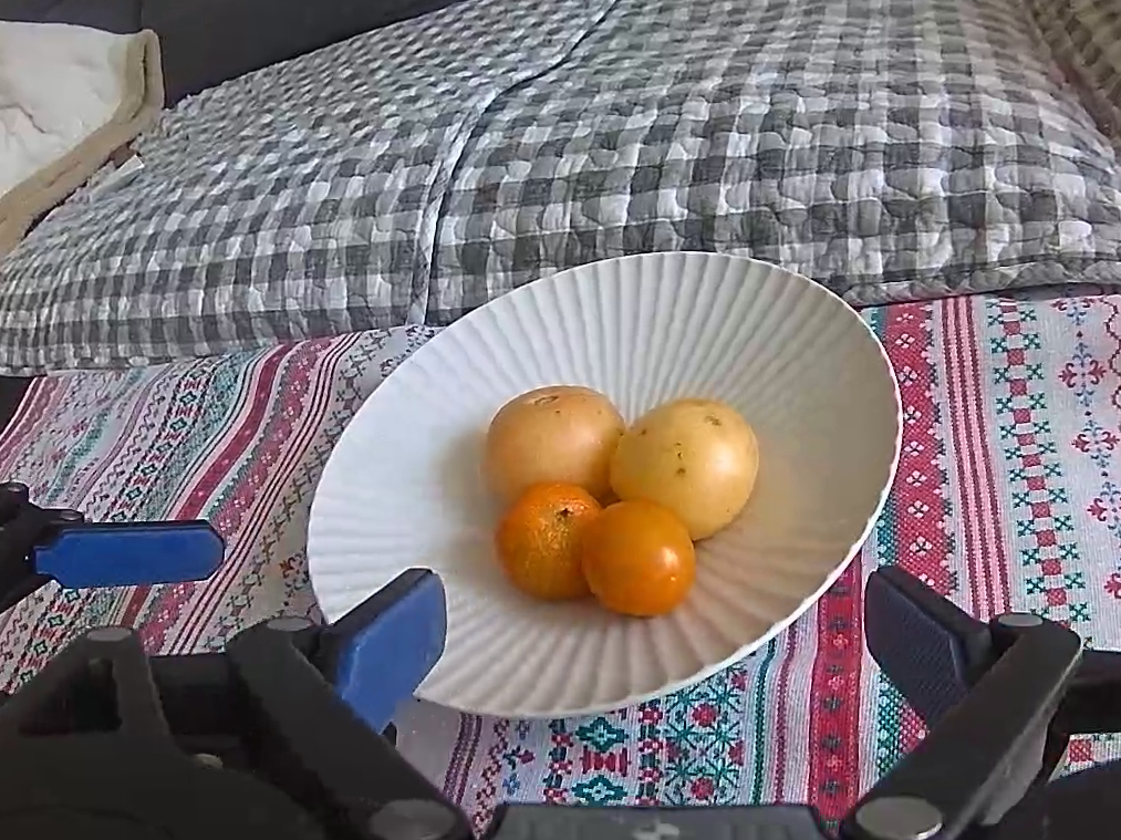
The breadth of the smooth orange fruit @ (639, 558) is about 3 centimetres.
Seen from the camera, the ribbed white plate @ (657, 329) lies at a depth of 34 centimetres.
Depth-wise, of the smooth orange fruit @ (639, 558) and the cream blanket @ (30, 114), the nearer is the smooth orange fruit.
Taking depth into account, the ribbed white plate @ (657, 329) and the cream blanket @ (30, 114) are 121 centimetres apart.
